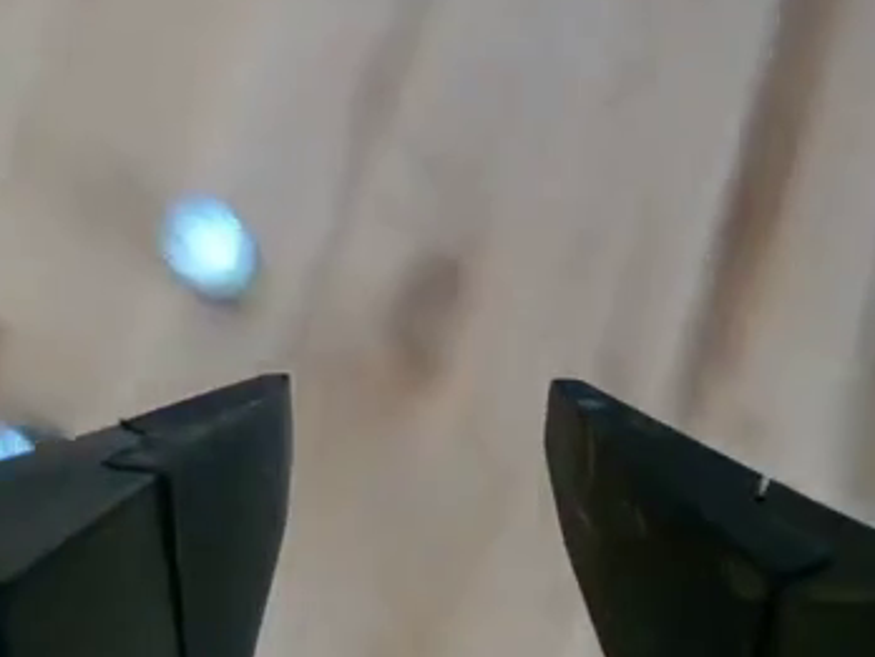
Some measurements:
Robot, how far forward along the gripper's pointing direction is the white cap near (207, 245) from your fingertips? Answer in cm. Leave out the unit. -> 6.7
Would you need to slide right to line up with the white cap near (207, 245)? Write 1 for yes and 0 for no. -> 0
